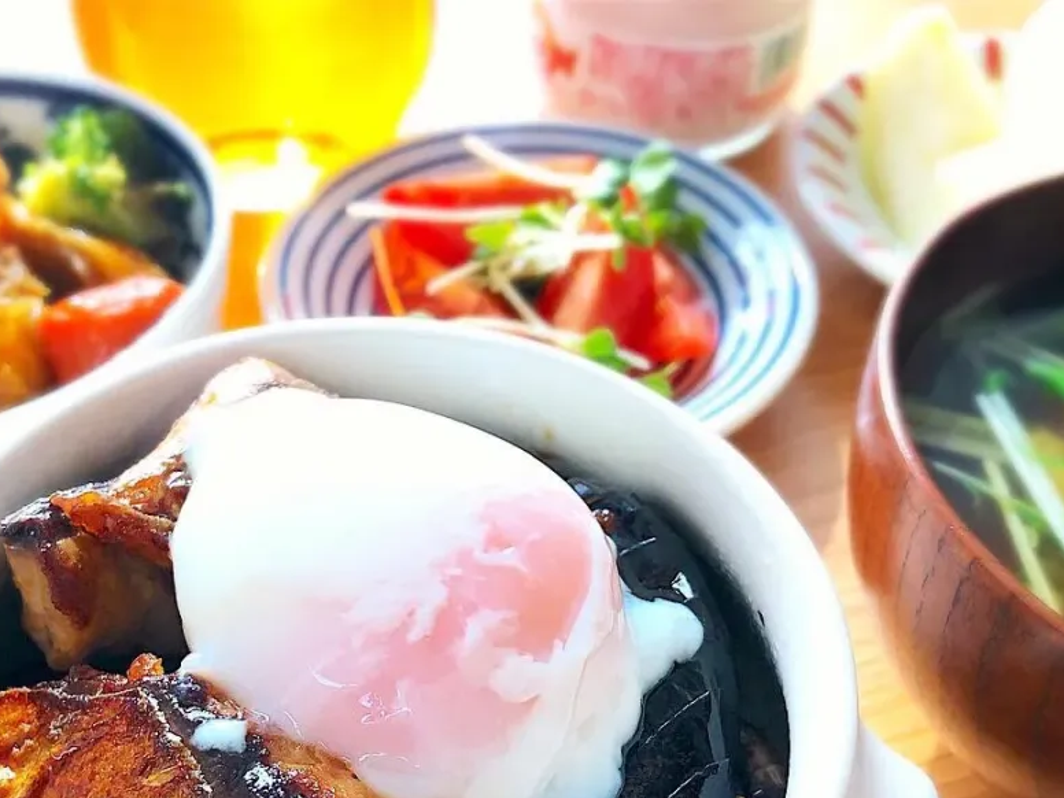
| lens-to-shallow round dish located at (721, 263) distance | 41.9 cm |
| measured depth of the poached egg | 25.5 cm |
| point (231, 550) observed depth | 25.9 cm |
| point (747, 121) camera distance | 44.9 cm |
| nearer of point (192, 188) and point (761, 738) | point (761, 738) |
